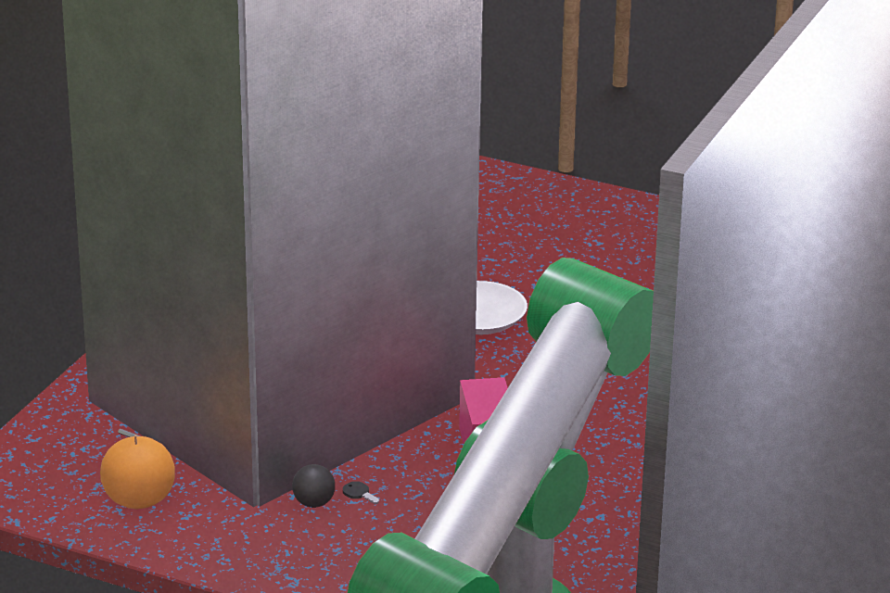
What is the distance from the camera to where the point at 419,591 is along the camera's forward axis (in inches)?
82.46

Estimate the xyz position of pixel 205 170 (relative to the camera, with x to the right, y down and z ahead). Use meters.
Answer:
(-0.232, -0.123, 2.564)

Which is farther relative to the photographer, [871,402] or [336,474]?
[871,402]

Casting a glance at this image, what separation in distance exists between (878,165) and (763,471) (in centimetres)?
37.8

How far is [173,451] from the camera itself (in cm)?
279.1

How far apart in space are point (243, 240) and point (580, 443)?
48.0 cm

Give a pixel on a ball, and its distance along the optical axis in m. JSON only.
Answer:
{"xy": [313, 485], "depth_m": 2.687}

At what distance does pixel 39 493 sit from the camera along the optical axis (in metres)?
2.73

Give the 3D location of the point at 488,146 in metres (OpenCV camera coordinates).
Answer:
(0.080, -0.280, 4.945)

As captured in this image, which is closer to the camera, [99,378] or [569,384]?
[569,384]

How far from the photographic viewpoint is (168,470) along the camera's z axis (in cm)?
268.6

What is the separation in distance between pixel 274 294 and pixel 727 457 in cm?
47.9

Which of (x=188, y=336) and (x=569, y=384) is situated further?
(x=188, y=336)

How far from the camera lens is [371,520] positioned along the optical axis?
2.70 m

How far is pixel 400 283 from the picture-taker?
2.74 meters

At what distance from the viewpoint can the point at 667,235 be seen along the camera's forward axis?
85.18 inches

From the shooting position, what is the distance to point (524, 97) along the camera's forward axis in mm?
5127

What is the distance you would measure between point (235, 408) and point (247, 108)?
0.35 meters
